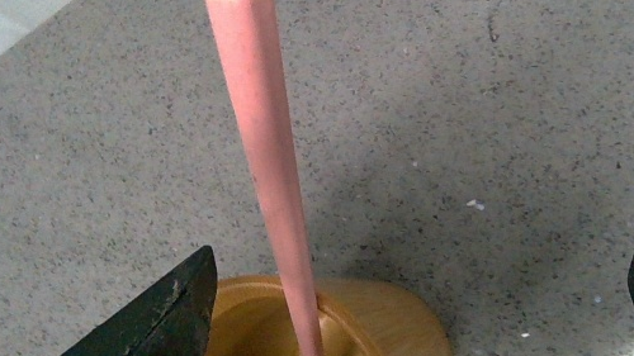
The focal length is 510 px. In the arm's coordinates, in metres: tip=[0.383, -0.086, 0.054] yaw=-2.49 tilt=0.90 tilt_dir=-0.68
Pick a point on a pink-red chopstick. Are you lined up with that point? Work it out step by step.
Pink-red chopstick: at (265, 145)
Spot straight below the gripper: (476, 297)
Gap right in the picture ≈ -0.014 m
Gap up in the picture ≈ 0.012 m
Picture right, in the arm's axes = (cos(yaw), sin(yaw)) = (cos(-2.49), sin(-2.49)) = (-0.795, -0.606)
Picture up, in the arm's axes = (-sin(yaw), cos(yaw)) = (0.606, -0.795)
Move = gap right × picture right + gap up × picture up = -0.014 × (-0.795, -0.606) + 0.012 × (0.606, -0.795) = (0.018, -0.001) m
Target = tip + move = (0.383, -0.086) + (0.018, -0.001) = (0.401, -0.087) m
Distance to move = √(0.018² + (-0.001)²) = 0.018 m
Lined up (within 0.02 m)? 0.018 < 0.02, so yes
